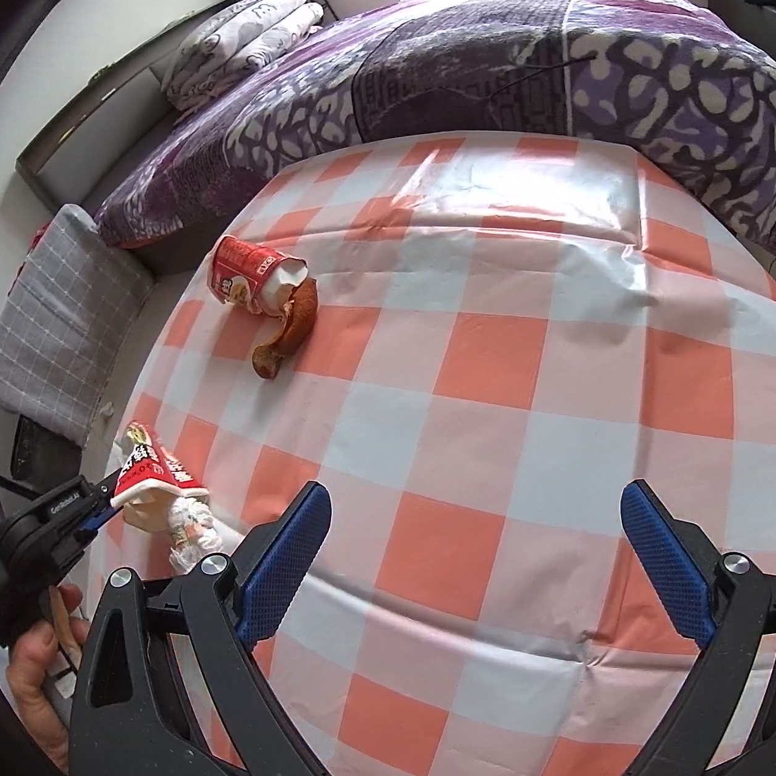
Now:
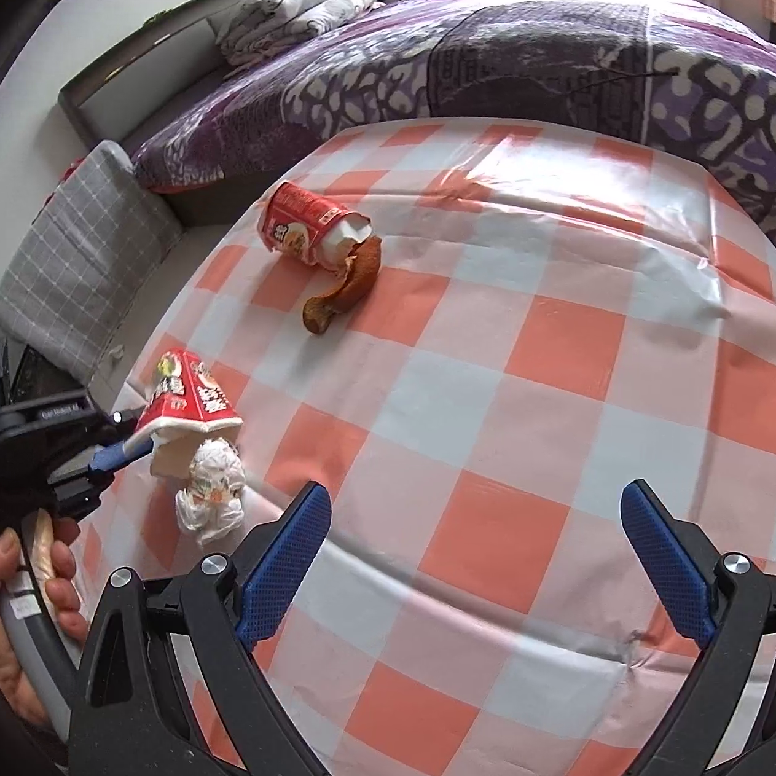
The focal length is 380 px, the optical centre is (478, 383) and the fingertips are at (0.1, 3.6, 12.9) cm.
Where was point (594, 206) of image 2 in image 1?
[512, 212]
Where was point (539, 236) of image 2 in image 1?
[459, 252]
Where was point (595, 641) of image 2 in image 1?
[547, 642]
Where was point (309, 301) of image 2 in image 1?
[256, 350]
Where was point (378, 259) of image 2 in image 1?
[314, 300]
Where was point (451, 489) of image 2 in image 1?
[395, 510]
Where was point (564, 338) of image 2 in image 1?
[489, 351]
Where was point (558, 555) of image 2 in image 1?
[500, 563]
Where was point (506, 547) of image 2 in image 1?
[450, 560]
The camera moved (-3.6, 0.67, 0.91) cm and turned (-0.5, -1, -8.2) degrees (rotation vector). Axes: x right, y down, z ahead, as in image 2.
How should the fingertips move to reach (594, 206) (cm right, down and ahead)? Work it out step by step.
Match in image 1: (512, 212)
Lens distortion: too large to triangulate
Depth by eye ≈ 24.3 cm
Right of the camera ≈ 8.4 cm
Down from the camera ≈ -12.8 cm
Offset = (right, down, depth) - fingertips = (8.4, -12.8, 24.3) - (0.1, 3.6, 12.9) = (8.3, -16.4, 11.4) cm
Between the fingers? no
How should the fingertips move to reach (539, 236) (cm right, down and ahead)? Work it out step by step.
Match in image 1: (459, 252)
Lens distortion: too large to triangulate
Depth by eye ≈ 23.6 cm
Right of the camera ≈ 4.1 cm
Down from the camera ≈ -9.8 cm
Offset = (right, down, depth) - fingertips = (4.1, -9.8, 23.6) - (0.1, 3.6, 12.9) = (4.0, -13.4, 10.7) cm
Between the fingers? no
